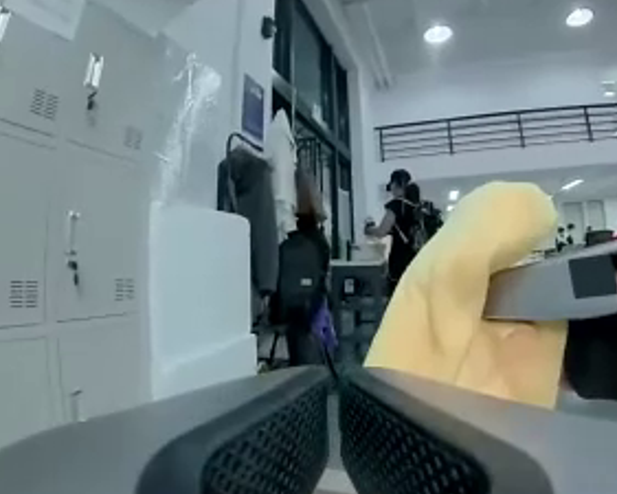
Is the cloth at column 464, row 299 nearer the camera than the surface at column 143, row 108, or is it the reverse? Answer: The cloth at column 464, row 299.
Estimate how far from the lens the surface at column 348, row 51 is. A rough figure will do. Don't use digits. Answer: Five hundred ten centimetres.
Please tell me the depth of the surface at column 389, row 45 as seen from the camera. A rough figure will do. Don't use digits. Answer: Five hundred thirty-three centimetres.
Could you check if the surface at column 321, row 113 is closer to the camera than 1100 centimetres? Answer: Yes.
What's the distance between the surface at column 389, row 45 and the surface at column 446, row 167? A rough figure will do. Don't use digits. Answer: Two hundred fifty-eight centimetres.
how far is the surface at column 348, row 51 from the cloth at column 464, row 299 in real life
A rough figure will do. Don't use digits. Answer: Six hundred three centimetres.
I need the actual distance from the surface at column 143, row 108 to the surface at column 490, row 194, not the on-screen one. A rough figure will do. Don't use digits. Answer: One hundred eleven centimetres.
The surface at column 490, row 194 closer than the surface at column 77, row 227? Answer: Yes.
